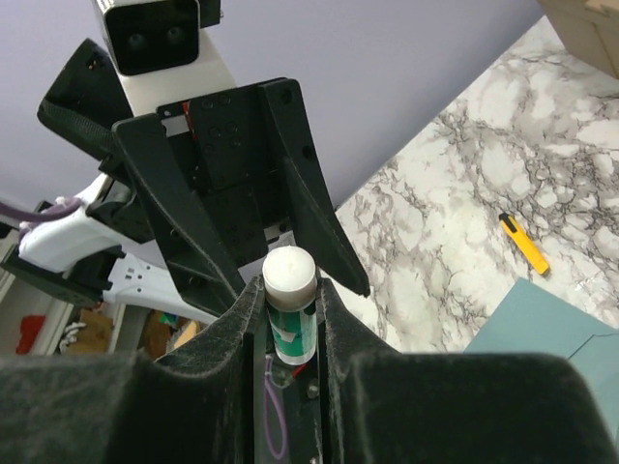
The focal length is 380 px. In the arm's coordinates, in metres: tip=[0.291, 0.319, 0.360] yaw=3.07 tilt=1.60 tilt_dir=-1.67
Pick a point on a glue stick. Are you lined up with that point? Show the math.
Glue stick: at (288, 268)
Spot straight below the gripper: (579, 445)
Offset right in the picture ≈ 0.016 m, after correcting for the viewing angle (in raw pixels, the point is left of the landing spot)
Offset up in the picture ≈ -0.010 m, after correcting for the viewing angle (in raw pixels, the point is above the landing spot)
Picture right, in the arm's axes = (cos(yaw), sin(yaw)) = (cos(3.07), sin(3.07)) = (-0.997, 0.072)
Picture up, in the arm's axes = (-sin(yaw), cos(yaw)) = (-0.072, -0.997)
Move = offset right · picture right + offset up · picture up = 0.016 · (-0.997, 0.072) + (-0.010) · (-0.072, -0.997) = (-0.015, 0.011) m
Goal = tip + move = (0.291, 0.319) + (-0.015, 0.011) = (0.276, 0.330) m
Distance to move = √((-0.015)² + 0.011²) = 0.019 m
Lined up (within 0.02 m)? 0.019 < 0.02, so yes
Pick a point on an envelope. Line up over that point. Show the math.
Envelope: at (532, 321)
Spot straight below the gripper: (579, 445)
Offset right in the picture ≈ 0.008 m, after correcting for the viewing angle (in raw pixels, the point is left of the landing spot)
Offset up in the picture ≈ 0.119 m
Picture right, in the arm's axes = (cos(yaw), sin(yaw)) = (cos(3.07), sin(3.07)) = (-0.997, 0.072)
Picture up, in the arm's axes = (-sin(yaw), cos(yaw)) = (-0.072, -0.997)
Move = offset right · picture right + offset up · picture up = 0.008 · (-0.997, 0.072) + 0.119 · (-0.072, -0.997) = (-0.017, -0.118) m
Goal = tip + move = (0.291, 0.319) + (-0.017, -0.118) = (0.274, 0.201) m
Distance to move = √((-0.017)² + (-0.118)²) = 0.119 m
Lined up before moving (within 0.02 m)? 0.119 ≥ 0.02, so no
